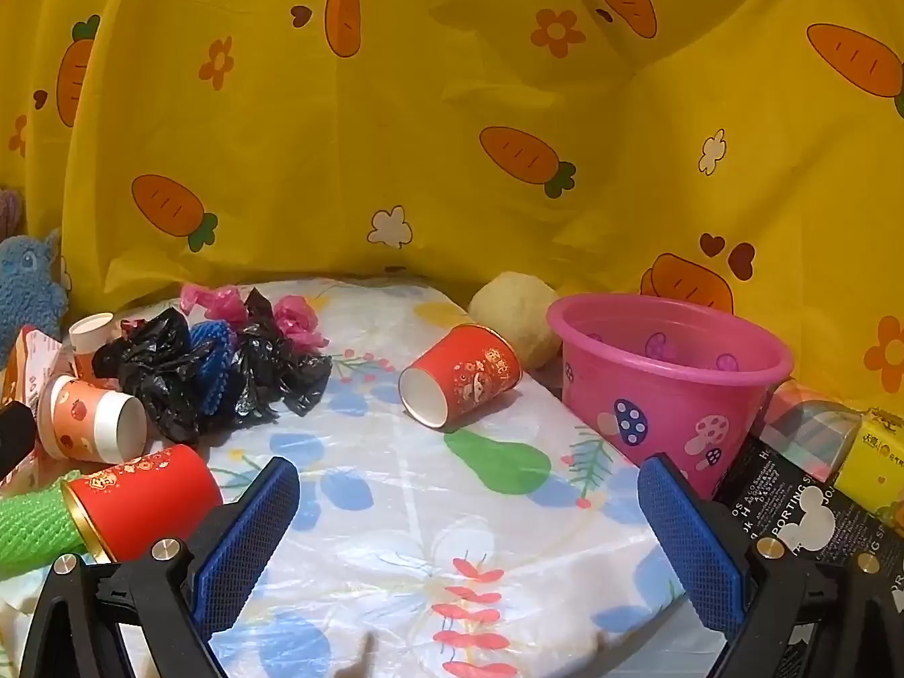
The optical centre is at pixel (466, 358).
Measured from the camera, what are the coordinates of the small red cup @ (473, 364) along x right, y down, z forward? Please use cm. (0.7, 1.3, 32.3)
